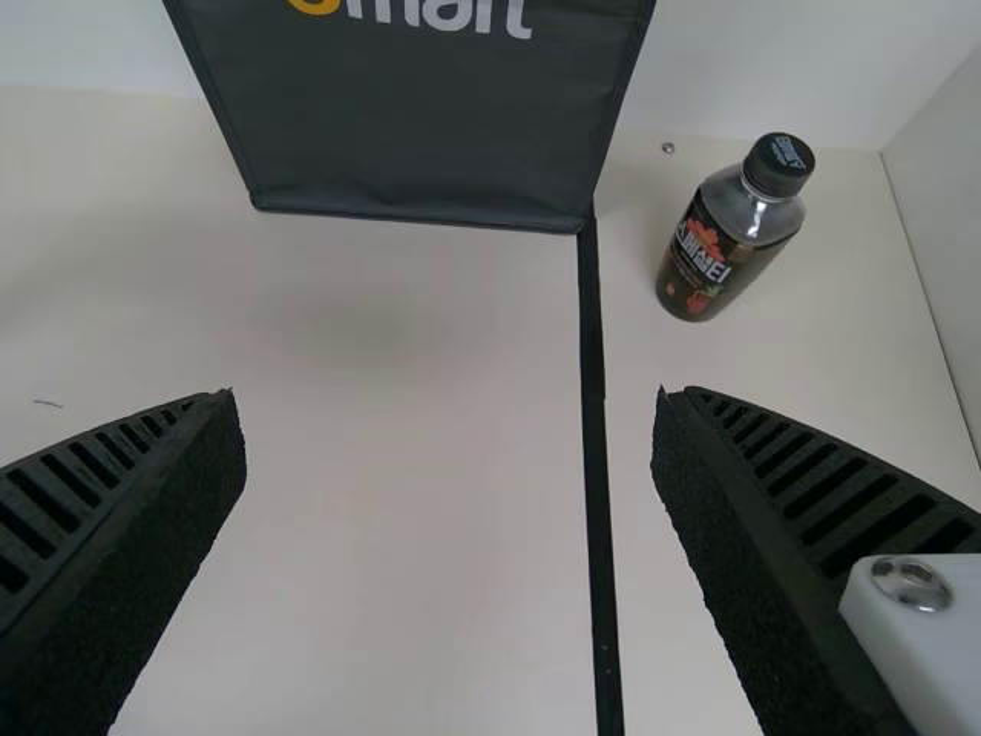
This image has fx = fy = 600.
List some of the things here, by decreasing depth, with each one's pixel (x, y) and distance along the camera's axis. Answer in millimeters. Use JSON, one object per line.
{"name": "black fabric bag", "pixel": [474, 112], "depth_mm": 429}
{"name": "dark plastic bottle", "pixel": [742, 215], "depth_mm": 395}

